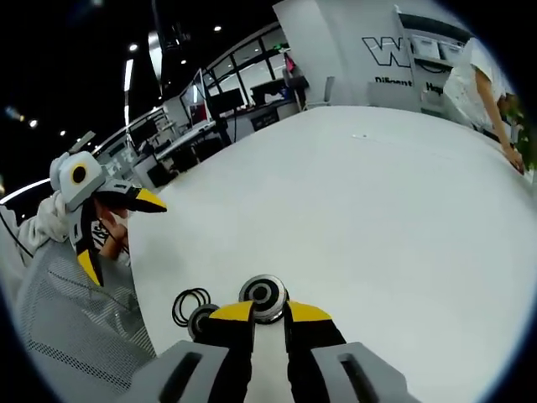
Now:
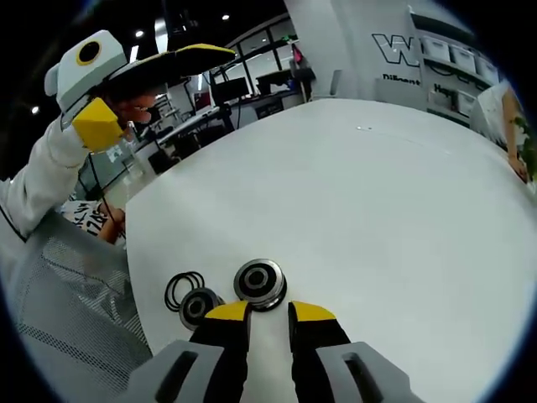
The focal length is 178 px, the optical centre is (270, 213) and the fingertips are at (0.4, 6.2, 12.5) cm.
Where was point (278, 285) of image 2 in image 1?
[280, 299]
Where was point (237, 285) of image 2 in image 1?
[242, 299]
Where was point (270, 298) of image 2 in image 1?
[273, 312]
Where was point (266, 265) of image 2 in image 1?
[269, 281]
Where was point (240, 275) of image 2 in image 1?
[245, 290]
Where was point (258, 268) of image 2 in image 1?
[262, 283]
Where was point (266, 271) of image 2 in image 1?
[269, 287]
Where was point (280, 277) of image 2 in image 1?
[283, 292]
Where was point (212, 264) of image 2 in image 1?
[217, 280]
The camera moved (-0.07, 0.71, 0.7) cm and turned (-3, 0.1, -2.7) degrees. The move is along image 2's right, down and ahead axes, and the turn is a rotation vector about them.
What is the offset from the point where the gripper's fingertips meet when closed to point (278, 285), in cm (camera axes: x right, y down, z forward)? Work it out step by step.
In image 1: (280, 299)
Lens distortion: small
Without the rotation = (280, 299) rotated by (3, -0.1, 2.7) degrees = (276, 288)
Disparity in y = 288 - 285 = 3 px, too small to triangulate
Depth ~ 13.1 cm
Right of the camera ~ 0.6 cm
Down from the camera ~ 5.6 cm
Offset = (right, down, depth) - fingertips = (0.6, 5.6, 13.1) - (0.4, 6.2, 12.5) = (0.2, -0.6, 0.6) cm
Between the fingers? maybe
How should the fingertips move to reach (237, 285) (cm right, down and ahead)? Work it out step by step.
In image 1: (242, 299)
Lens distortion: small
Without the rotation = (242, 299) rotated by (3, -0.1, 2.7) degrees = (239, 286)
Disparity in x = 239 - 237 = 2 px, too small to triangulate
Depth ~ 13.6 cm
Right of the camera ~ -2.7 cm
Down from the camera ~ 5.8 cm
Offset = (right, down, depth) - fingertips = (-2.7, 5.8, 13.6) - (0.4, 6.2, 12.5) = (-3.1, -0.4, 1.1) cm
Between the fingers? maybe
